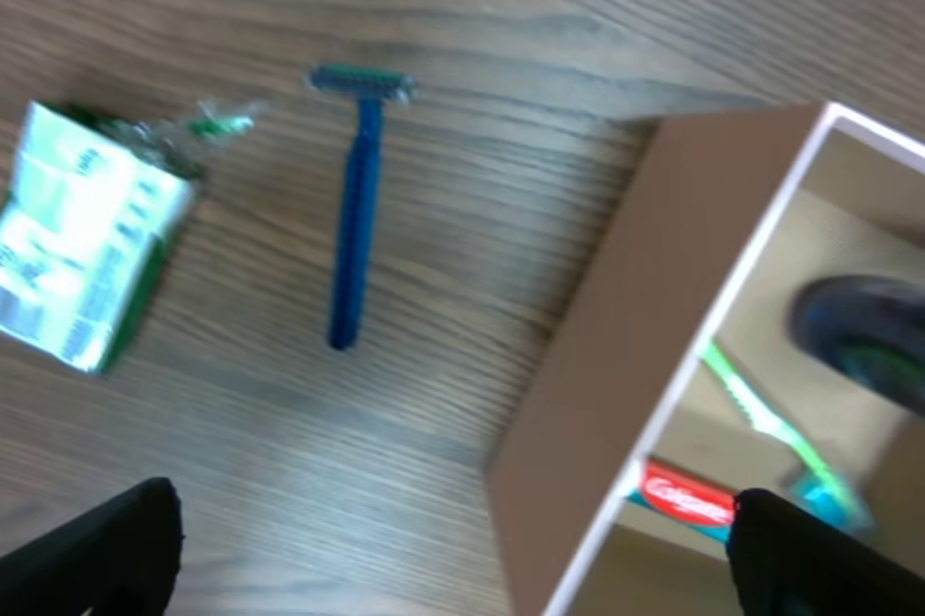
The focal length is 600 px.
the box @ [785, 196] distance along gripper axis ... 0.080 metres
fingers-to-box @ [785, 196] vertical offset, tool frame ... 0.029 metres up
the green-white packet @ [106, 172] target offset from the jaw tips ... 0.124 metres left; 0.021 metres up; 0.136 metres forward
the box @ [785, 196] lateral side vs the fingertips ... right
